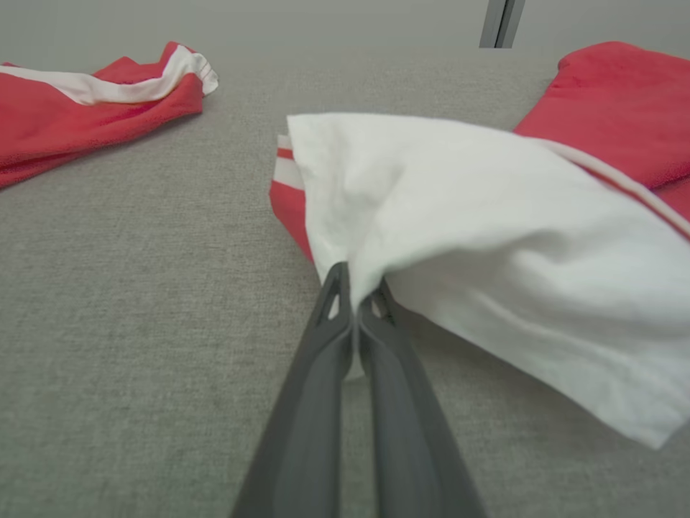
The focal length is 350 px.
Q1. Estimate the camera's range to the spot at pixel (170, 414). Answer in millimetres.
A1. 121 millimetres.

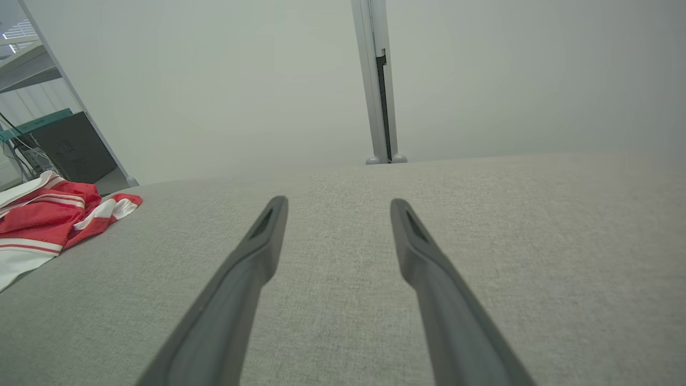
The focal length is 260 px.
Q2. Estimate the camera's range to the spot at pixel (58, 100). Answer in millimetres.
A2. 2340 millimetres.

